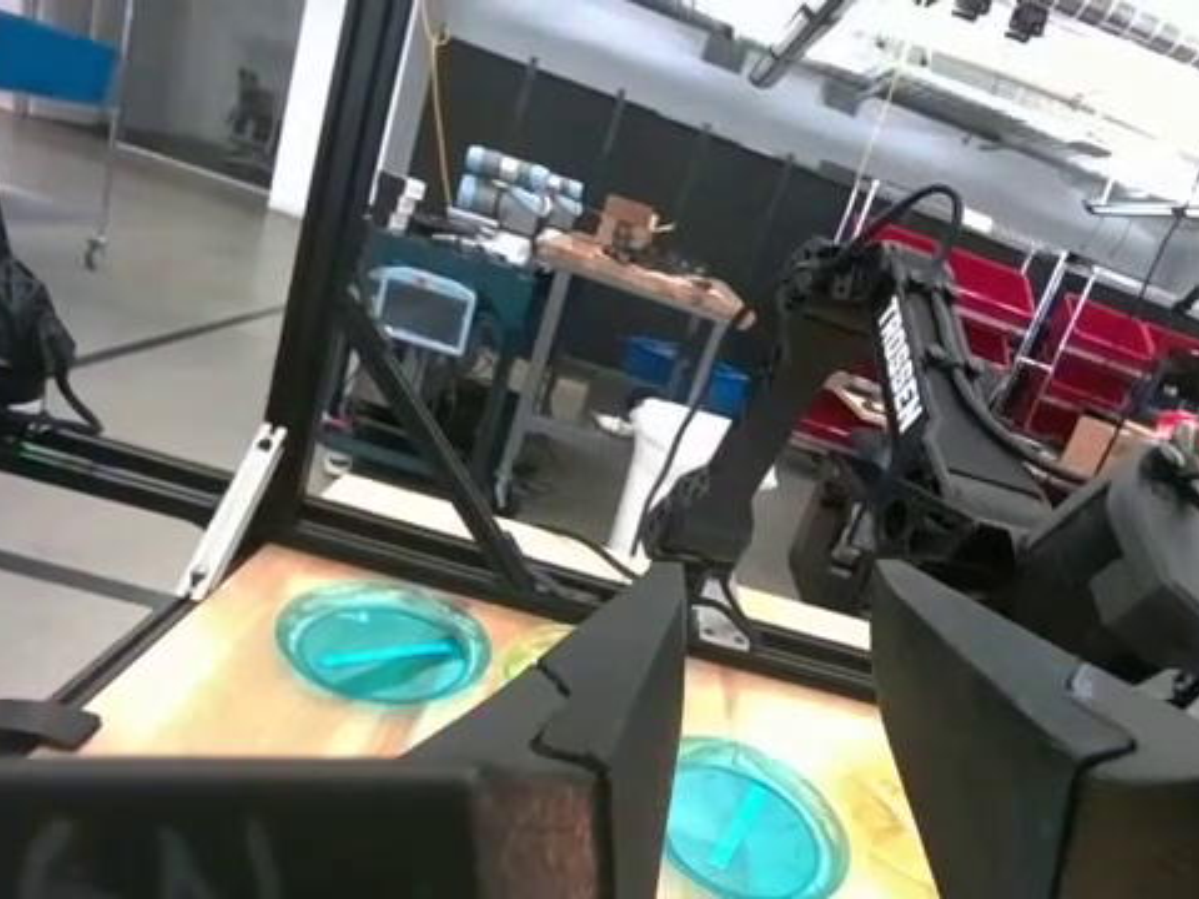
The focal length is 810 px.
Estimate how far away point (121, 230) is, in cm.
445.3
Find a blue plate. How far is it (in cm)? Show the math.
Location: (378, 640)
Edges: (277, 635), (489, 652)
Apparent span = √((489 − 277)² + (652 − 635)²) = 213 px
Actual span ≈ 15.1 cm
Depth = focal length × actual span ÷ apparent span = 810 × 15.1 ÷ 213 = 57.4 cm
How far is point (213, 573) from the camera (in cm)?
61.0
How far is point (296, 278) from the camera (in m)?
0.639
